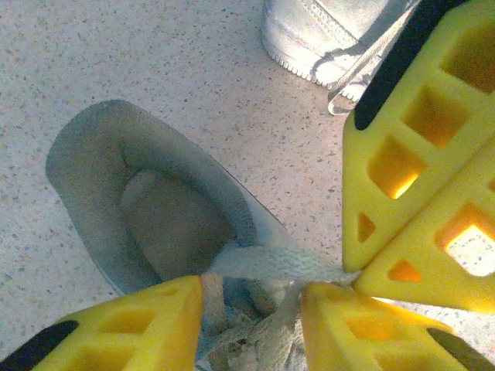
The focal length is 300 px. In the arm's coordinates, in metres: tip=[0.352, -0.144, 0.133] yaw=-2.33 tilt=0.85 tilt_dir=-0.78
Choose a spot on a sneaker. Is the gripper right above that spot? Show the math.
Sneaker: pixel (189, 226)
Spot straight below the gripper: (250, 296)
Gap right in the image ≈ -0.041 m
Gap up in the image ≈ 0.049 m
Image right, in the arm's axes = (cos(yaw), sin(yaw)) = (cos(-2.33), sin(-2.33)) = (-0.688, -0.725)
Image up, in the arm's axes = (-sin(yaw), cos(yaw)) = (0.725, -0.688)
Move = gap right · image right + gap up · image up = -0.041 · (-0.688, -0.725) + 0.049 · (0.725, -0.688) = (0.064, -0.004) m
New position = tip + move = (0.352, -0.144) + (0.064, -0.004) = (0.416, -0.148) m
Length of the move = √(0.064² + (-0.004)²) = 0.064 m
Lined up (within 0.02 m)? 0.064 ≥ 0.02, so no
